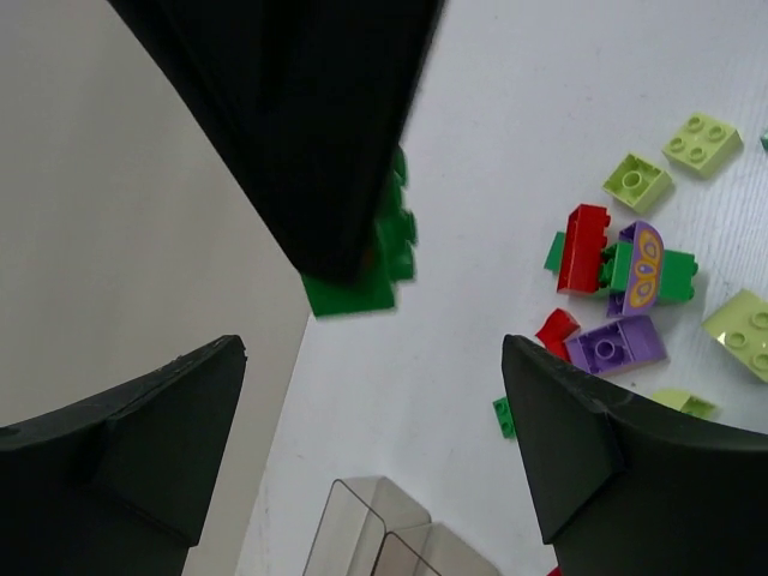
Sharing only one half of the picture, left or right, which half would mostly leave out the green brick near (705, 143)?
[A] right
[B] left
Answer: B
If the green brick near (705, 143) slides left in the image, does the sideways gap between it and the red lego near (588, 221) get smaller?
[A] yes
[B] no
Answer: A
